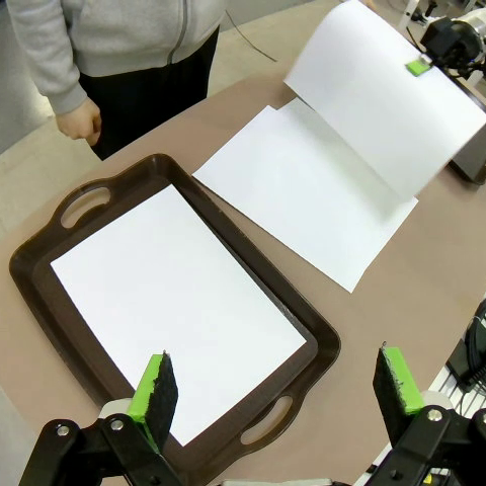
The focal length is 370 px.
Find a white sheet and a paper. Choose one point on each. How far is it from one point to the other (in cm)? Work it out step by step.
White sheet: pixel (288, 171), depth ≈ 58.0 cm
Paper: pixel (152, 282), depth ≈ 46.4 cm
Difference across the image ≈ 25.1 cm
Depth difference = 58.0 − 46.4 = 11.6 cm
Distance = √(difference across the image² + depth difference²) = √(25.1² + 11.6²) = 27.7 cm
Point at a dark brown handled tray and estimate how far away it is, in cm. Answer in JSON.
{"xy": [197, 461], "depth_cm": 39.1}
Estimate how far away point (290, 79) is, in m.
0.592
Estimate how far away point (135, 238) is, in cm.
48.2
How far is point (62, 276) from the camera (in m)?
0.440
